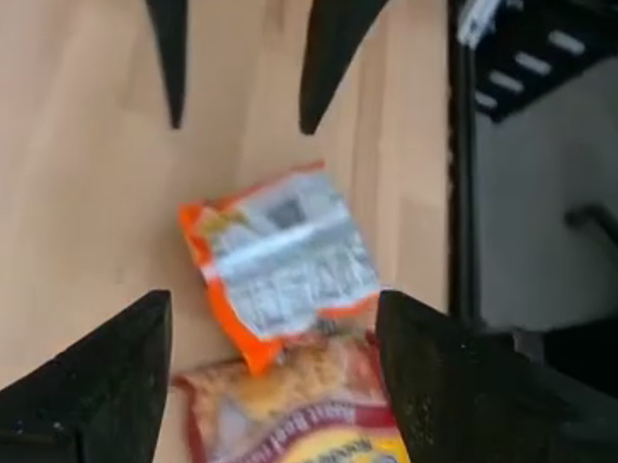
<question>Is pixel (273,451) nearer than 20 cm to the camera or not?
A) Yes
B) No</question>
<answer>B)</answer>
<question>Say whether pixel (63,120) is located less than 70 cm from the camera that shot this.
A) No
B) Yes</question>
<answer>B)</answer>
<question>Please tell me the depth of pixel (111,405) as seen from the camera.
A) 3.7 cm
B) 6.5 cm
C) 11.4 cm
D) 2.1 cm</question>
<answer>B)</answer>
